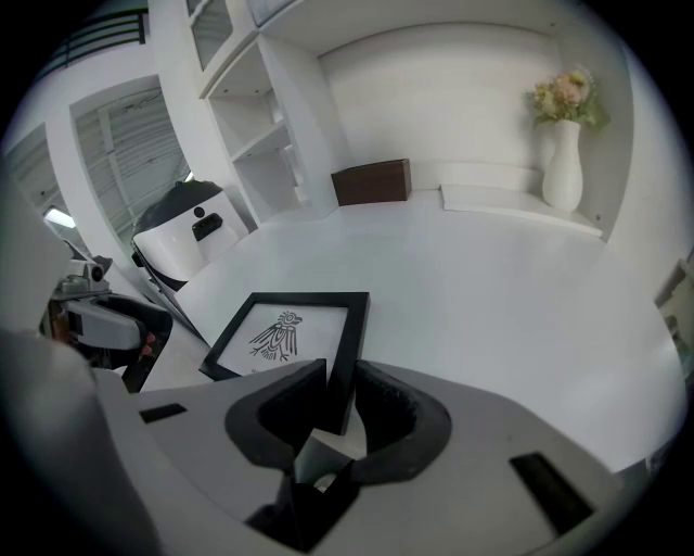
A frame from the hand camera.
<question>Where along the depth axis is the brown box, counting from the camera? I need it in cm. Leave out the unit. It may not be in the frame, in which case answer "not visible".</question>
<answer>38.1</answer>
<question>From this vantage point, how far off is the spot at pixel (x=384, y=358)? I need it in cm. Leave out the unit.</question>
<answer>12.0</answer>
